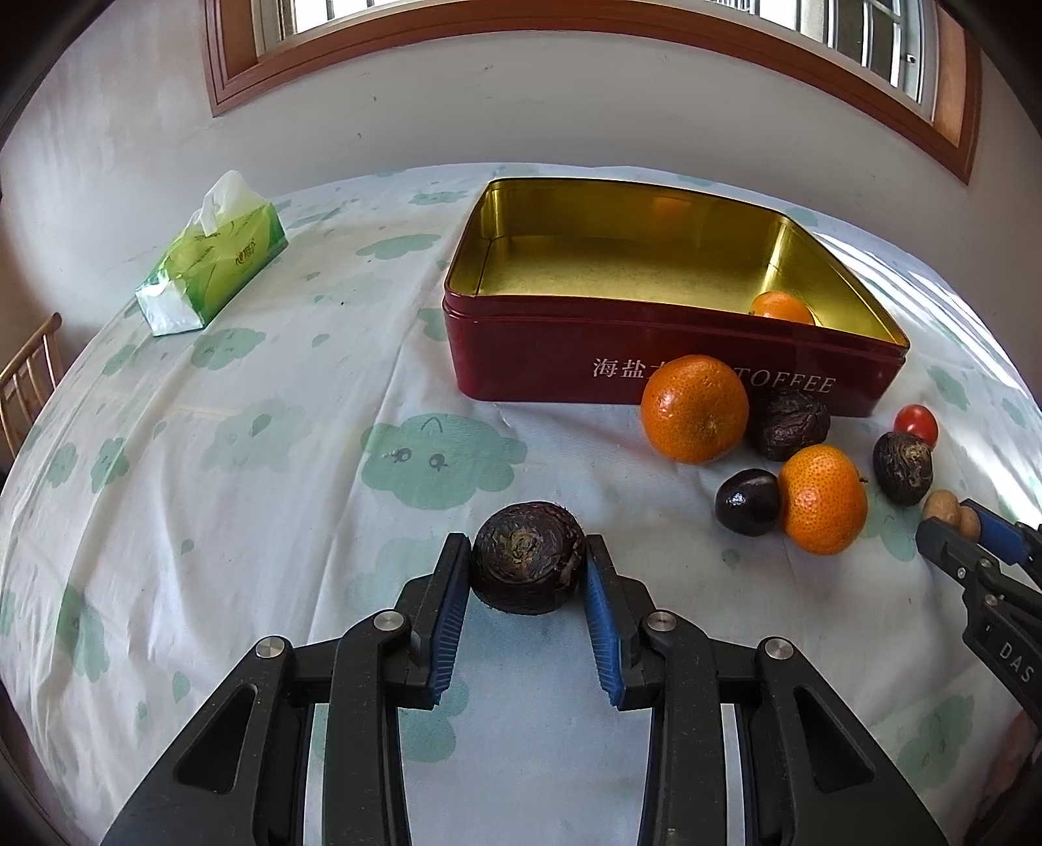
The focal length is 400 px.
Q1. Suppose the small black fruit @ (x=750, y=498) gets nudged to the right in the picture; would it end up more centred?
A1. No

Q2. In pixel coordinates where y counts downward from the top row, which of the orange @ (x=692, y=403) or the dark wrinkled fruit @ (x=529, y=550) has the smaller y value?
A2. The orange

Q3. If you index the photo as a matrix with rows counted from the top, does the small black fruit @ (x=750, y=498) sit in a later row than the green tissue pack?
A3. Yes

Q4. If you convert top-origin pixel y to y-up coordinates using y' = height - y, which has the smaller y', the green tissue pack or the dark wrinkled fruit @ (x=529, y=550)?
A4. The dark wrinkled fruit

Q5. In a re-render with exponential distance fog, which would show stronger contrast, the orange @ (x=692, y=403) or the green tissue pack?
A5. The orange

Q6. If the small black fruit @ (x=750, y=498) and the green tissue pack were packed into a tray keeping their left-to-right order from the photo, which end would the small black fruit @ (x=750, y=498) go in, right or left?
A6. Right

